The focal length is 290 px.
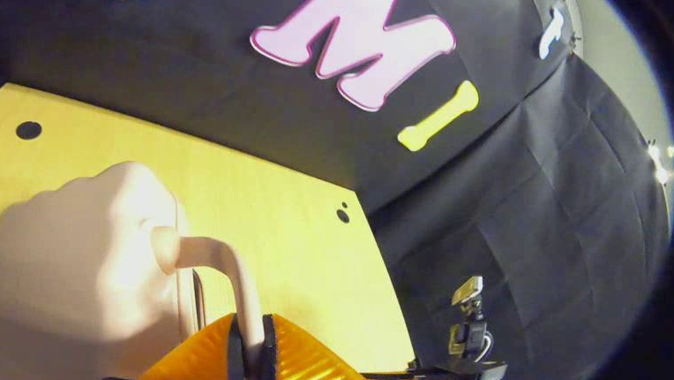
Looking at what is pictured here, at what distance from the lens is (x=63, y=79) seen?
30.9cm

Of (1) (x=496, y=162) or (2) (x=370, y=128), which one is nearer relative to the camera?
(2) (x=370, y=128)

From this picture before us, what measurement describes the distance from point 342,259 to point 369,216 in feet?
1.754

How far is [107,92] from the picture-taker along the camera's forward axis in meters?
0.387

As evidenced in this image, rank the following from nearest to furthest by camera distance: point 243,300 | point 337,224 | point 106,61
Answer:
point 243,300 → point 106,61 → point 337,224

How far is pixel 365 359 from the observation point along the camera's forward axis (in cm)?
60.6

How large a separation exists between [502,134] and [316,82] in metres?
0.857

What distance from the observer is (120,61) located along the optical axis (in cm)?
34.2

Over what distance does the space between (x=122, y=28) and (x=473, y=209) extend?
128.0 cm

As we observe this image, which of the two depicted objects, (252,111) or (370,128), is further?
(370,128)

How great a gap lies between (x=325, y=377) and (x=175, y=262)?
0.113 meters

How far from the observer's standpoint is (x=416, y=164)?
990 mm

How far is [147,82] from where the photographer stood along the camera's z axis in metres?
0.410

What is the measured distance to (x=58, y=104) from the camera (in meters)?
0.349

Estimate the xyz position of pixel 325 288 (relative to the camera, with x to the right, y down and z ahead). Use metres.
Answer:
(-0.017, 0.270, 0.662)

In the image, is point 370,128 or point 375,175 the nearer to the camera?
point 370,128

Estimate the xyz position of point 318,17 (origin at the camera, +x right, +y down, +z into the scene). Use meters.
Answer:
(-0.010, -0.335, 0.409)

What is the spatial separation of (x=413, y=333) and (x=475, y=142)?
0.978m

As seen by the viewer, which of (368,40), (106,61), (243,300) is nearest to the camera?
(243,300)

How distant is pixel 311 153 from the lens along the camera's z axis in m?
0.767

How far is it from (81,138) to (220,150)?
35.0cm

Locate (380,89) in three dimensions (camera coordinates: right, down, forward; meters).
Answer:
(0.112, -0.257, 0.620)

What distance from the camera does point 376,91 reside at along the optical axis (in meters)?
0.622
